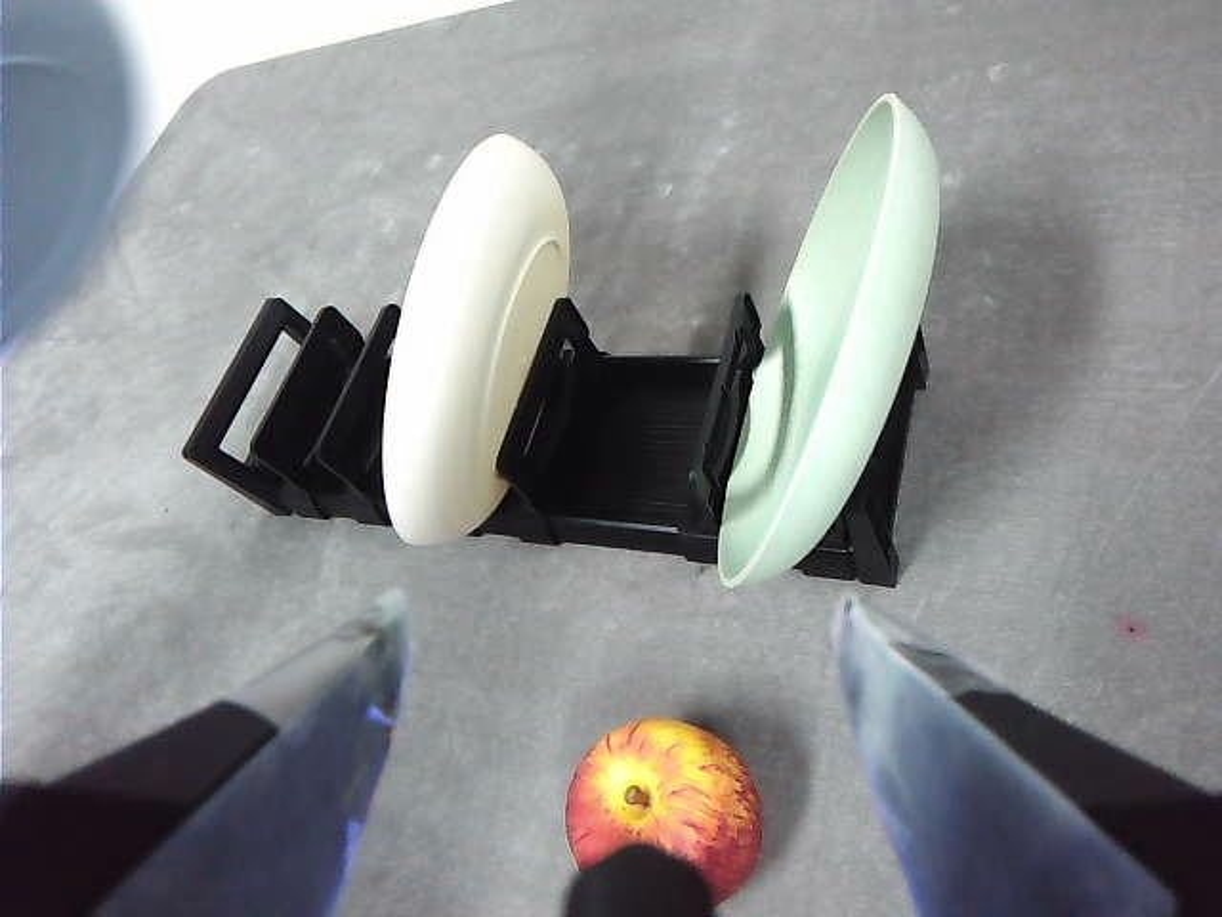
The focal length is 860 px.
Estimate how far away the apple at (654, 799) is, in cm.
32.7
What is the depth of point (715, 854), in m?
0.311
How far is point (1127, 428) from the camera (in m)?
0.382
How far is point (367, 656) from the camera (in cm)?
11.1
